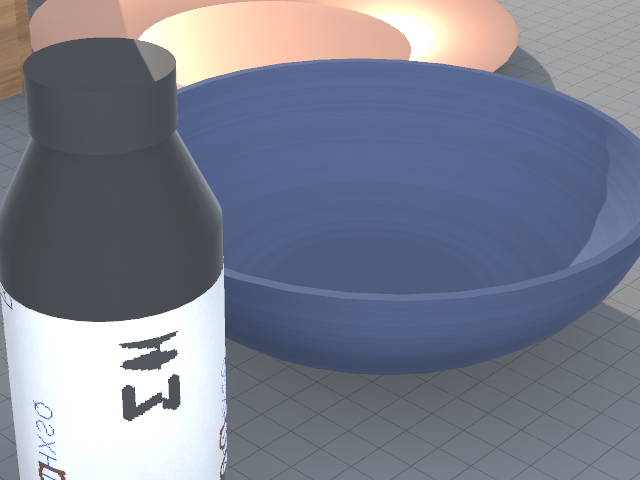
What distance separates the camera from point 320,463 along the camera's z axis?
1.133ft

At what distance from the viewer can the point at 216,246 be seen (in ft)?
0.944

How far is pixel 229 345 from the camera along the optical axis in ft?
1.287

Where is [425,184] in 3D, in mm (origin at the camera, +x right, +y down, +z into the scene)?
(35, -18, 457)

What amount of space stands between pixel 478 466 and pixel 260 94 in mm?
162

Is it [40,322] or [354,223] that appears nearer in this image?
[40,322]

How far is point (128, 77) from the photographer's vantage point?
269 millimetres

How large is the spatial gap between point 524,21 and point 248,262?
265 mm

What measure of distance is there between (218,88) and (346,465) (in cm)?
15.0

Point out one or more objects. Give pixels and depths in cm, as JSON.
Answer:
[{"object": "bowl", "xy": [409, 210], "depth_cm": 45.3}]

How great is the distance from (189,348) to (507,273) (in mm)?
158

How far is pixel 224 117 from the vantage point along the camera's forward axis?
0.449 metres

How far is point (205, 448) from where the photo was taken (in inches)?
11.97

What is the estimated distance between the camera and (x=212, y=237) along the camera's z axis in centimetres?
28.4

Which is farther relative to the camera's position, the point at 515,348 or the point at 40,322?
the point at 515,348

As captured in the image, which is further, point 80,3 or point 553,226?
point 80,3

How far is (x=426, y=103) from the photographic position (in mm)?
462

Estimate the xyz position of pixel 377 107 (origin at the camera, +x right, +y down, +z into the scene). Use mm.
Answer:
(19, -44, 464)
